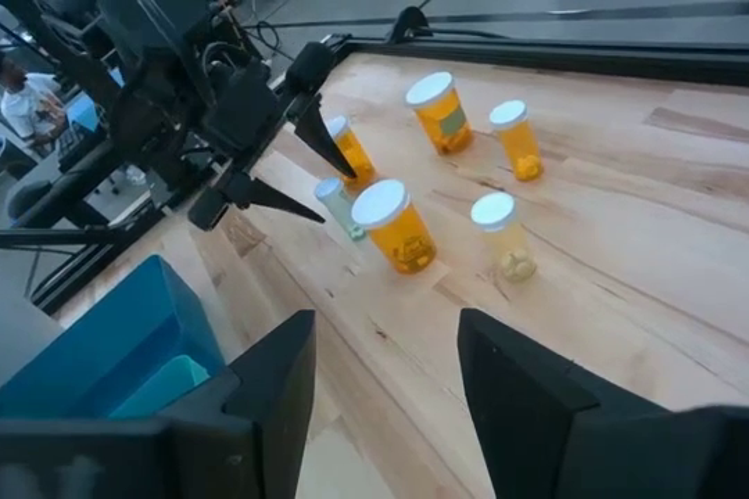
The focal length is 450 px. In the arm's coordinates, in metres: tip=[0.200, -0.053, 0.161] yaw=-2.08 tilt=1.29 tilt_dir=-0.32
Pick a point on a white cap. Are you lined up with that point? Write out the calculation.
White cap: pixel (383, 201)
Going straight down, the gripper lands: below the image
Error right in the image ~ -0.040 m
Error up in the image ~ 0.210 m
Image right, in the arm's axes = (cos(yaw), sin(yaw)) = (cos(-2.08), sin(-2.08)) = (-0.487, -0.873)
Image up, in the arm's axes = (-sin(yaw), cos(yaw)) = (0.873, -0.487)
Move = error right * image right + error up * image up = -0.040 * (-0.487, -0.873) + 0.210 * (0.873, -0.487) = (0.203, -0.067) m
New position = tip + move = (0.200, -0.053) + (0.203, -0.067) = (0.403, -0.120) m
Length of the move = sqrt(0.203**2 + (-0.067)**2) = 0.214 m
Lined up (within 0.02 m)? 0.214 >= 0.02, so no
